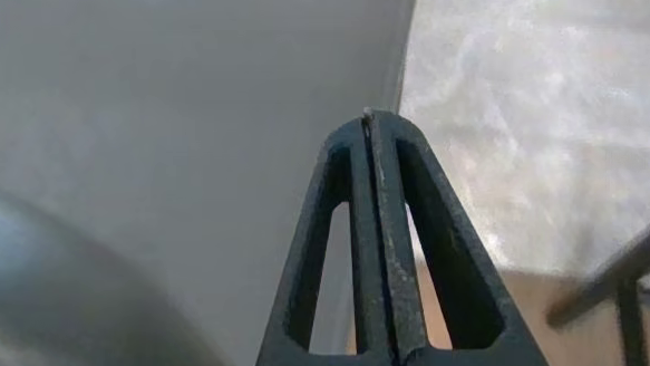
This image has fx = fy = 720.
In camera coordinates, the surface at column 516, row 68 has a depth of 1107mm.
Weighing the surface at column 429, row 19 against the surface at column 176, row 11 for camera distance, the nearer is the surface at column 176, row 11.
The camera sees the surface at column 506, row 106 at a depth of 1067mm.
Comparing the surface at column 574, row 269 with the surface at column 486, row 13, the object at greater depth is the surface at column 486, row 13.
